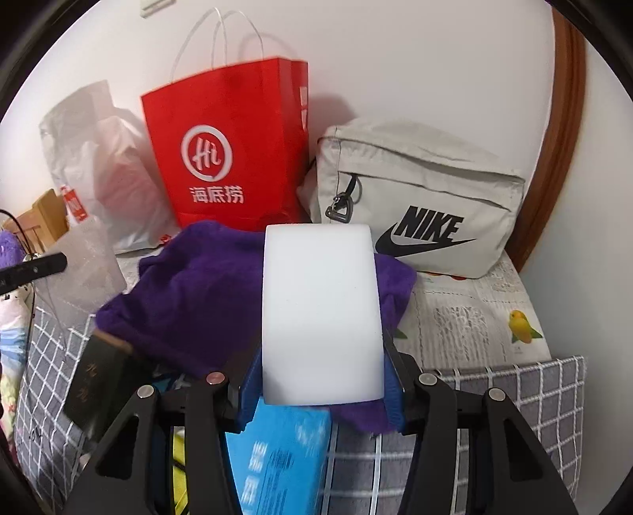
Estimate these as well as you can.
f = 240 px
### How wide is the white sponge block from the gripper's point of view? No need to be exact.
Approximately 50 millimeters.

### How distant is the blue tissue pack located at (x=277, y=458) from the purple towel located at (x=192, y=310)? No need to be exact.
About 220 millimeters.

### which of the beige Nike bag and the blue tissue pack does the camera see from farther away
The beige Nike bag is more distant.

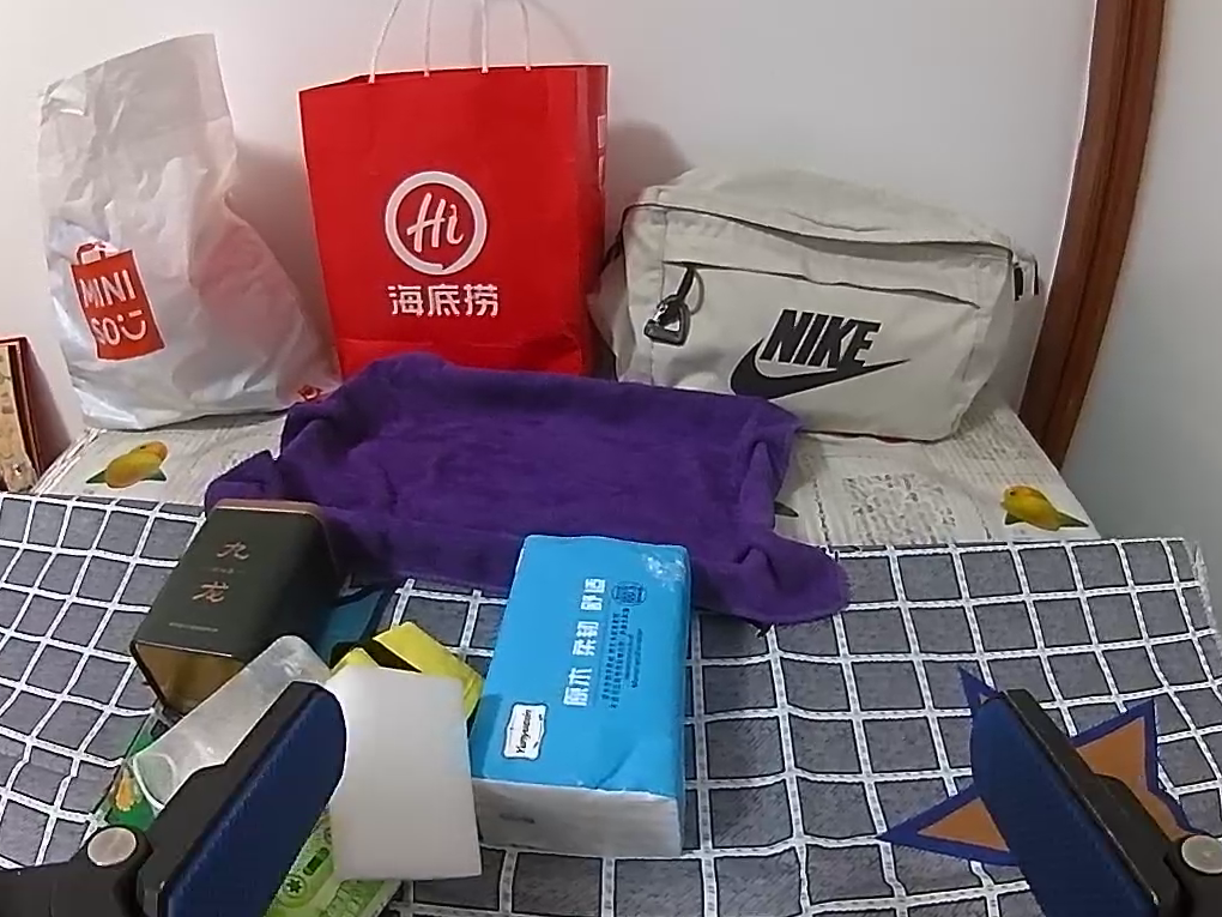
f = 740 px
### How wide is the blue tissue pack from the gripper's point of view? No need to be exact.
Approximately 87 millimeters.

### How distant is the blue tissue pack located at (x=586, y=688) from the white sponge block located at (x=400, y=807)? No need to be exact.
About 94 millimeters.

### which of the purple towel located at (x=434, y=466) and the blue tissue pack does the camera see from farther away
The purple towel is more distant.

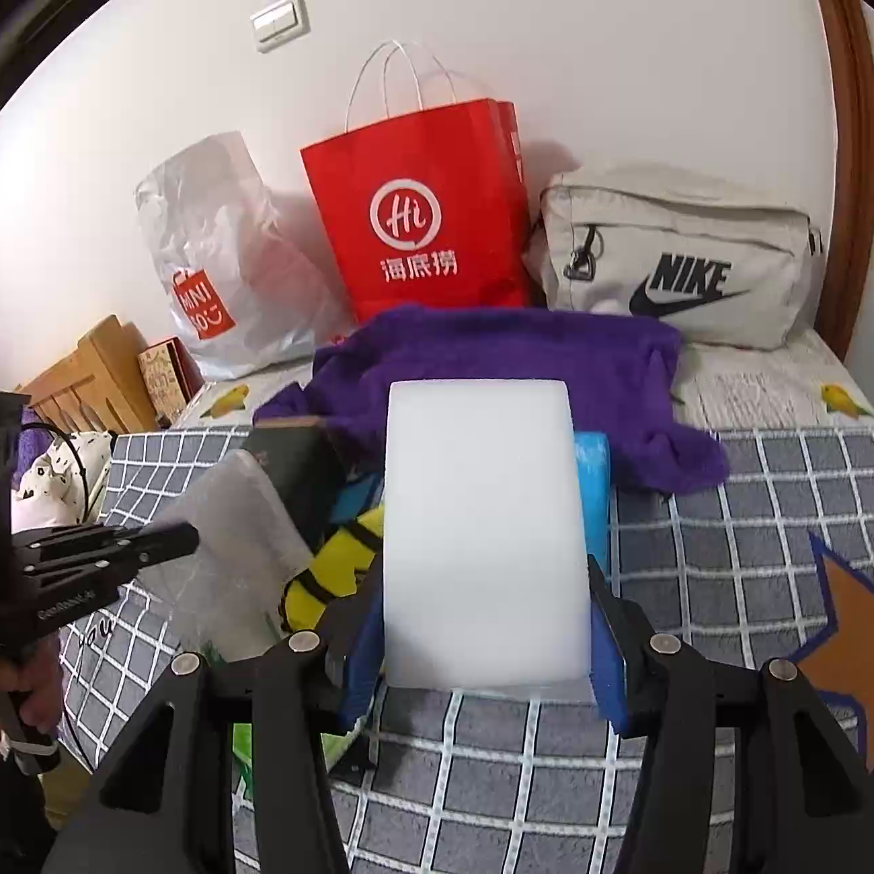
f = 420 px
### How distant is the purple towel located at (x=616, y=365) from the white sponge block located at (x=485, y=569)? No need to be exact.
About 327 millimeters.

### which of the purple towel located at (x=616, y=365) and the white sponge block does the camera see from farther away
The purple towel is more distant.

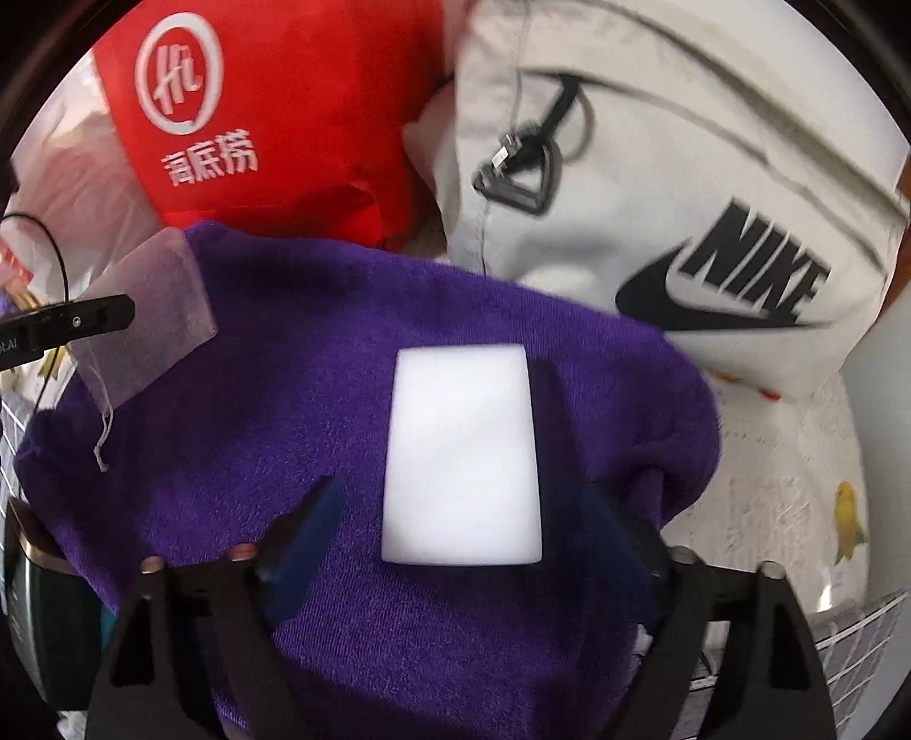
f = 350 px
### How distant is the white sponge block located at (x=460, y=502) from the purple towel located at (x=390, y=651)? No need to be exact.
About 70 millimeters.

